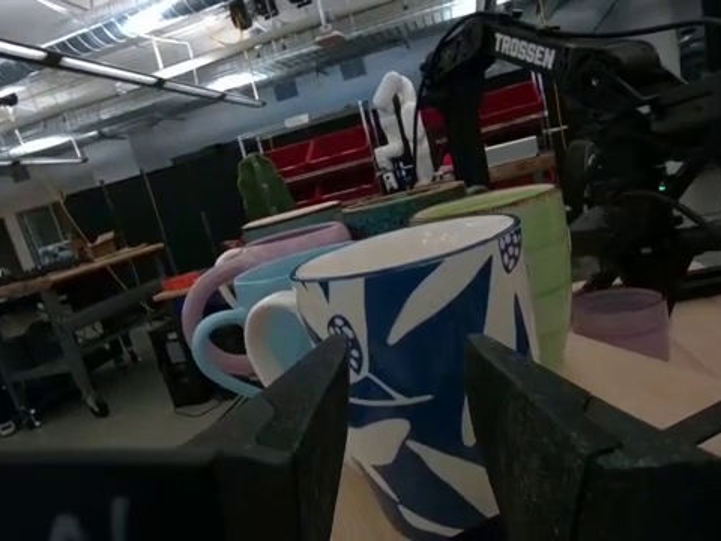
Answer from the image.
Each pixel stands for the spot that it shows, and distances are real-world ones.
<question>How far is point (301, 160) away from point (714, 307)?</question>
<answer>348 cm.</answer>
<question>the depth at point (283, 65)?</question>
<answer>501 cm.</answer>
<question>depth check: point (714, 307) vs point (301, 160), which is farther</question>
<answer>Point (301, 160).</answer>
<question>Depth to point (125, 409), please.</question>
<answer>329 cm.</answer>
